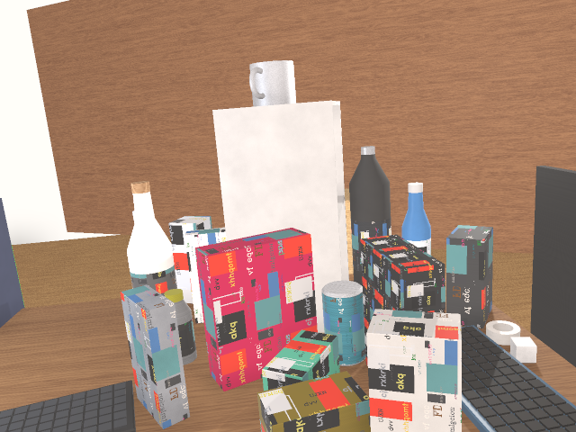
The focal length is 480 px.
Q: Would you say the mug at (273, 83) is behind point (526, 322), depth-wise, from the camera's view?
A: no
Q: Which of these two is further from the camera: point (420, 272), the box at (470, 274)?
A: the box at (470, 274)
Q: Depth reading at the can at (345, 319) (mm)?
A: 735 millimeters
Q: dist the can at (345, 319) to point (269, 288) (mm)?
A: 127 millimeters
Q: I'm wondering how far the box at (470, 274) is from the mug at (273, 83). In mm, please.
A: 491 millimeters
